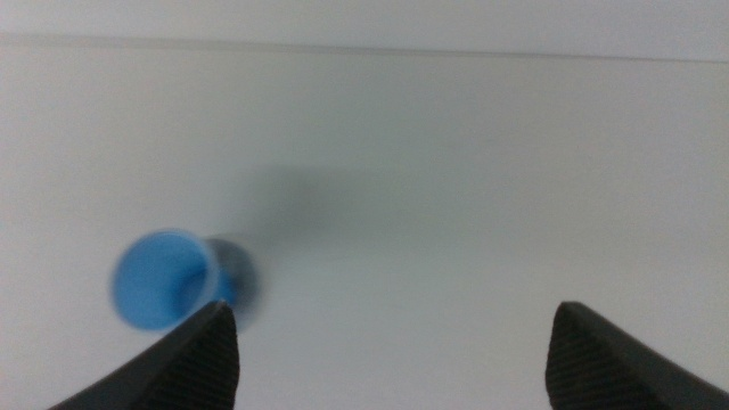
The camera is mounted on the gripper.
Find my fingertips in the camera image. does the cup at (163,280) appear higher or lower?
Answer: Higher
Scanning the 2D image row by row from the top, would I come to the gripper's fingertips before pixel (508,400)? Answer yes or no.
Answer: Yes
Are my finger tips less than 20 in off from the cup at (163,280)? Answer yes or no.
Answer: Yes
